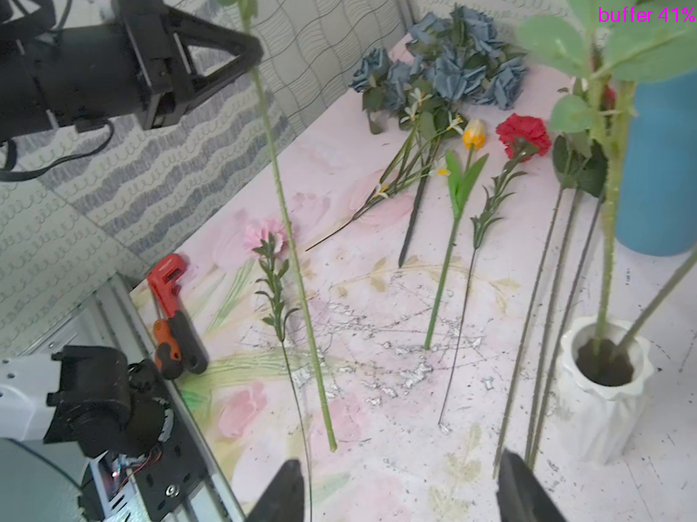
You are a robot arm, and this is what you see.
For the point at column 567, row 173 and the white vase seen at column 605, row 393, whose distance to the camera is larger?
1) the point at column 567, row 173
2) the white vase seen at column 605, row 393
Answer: 1
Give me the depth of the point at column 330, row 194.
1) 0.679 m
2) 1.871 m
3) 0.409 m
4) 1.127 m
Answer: 1
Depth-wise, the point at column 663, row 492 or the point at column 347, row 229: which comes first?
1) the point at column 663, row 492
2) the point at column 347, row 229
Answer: 1
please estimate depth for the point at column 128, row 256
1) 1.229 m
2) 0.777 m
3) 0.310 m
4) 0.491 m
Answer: 2
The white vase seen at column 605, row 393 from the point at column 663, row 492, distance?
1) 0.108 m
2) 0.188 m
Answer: 2
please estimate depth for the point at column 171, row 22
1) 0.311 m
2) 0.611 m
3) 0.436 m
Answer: 1
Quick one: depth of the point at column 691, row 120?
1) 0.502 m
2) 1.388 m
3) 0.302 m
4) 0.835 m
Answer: 3
